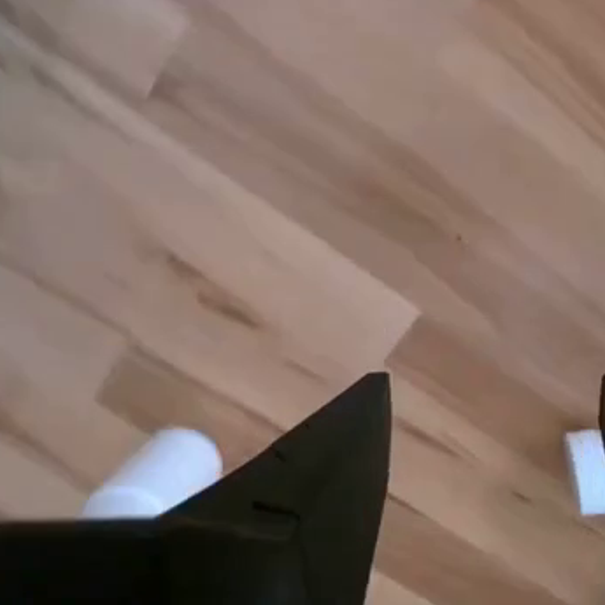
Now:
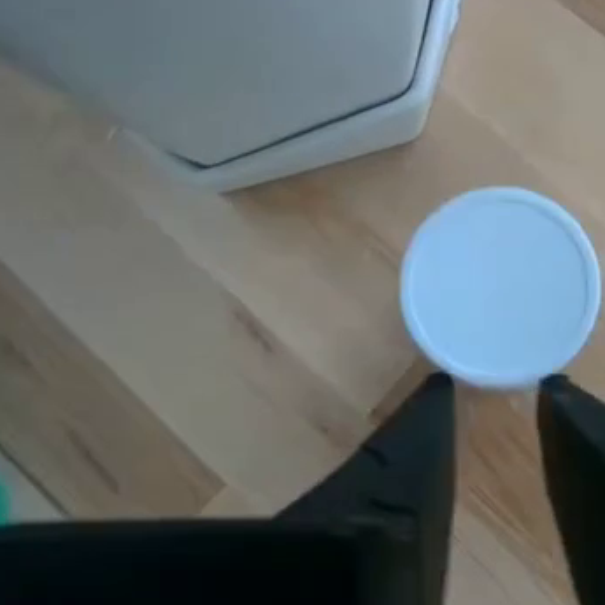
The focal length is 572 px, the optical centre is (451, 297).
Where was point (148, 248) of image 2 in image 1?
out of view
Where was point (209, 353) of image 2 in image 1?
out of view
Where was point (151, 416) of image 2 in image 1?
out of view
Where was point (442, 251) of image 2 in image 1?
out of view
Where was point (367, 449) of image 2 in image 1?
on the gripper
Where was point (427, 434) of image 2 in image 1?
on the gripper
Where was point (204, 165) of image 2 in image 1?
out of view
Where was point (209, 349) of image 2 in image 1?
out of view
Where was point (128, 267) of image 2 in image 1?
out of view
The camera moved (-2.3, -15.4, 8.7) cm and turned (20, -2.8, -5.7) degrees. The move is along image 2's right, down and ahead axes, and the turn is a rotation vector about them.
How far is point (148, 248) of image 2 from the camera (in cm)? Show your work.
Same point in image 1: out of view, so can't triangulate
Depth ≈ 18.2 cm
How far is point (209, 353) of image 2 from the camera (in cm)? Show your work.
Same point in image 1: out of view, so can't triangulate
Depth ≈ 17.8 cm
